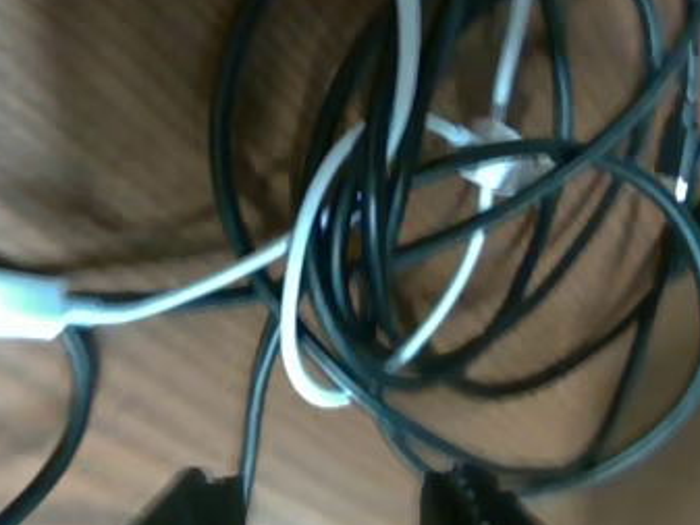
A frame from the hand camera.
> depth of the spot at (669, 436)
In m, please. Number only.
0.31
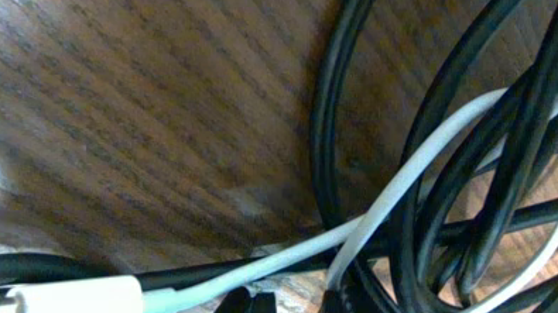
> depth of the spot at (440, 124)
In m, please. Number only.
0.08
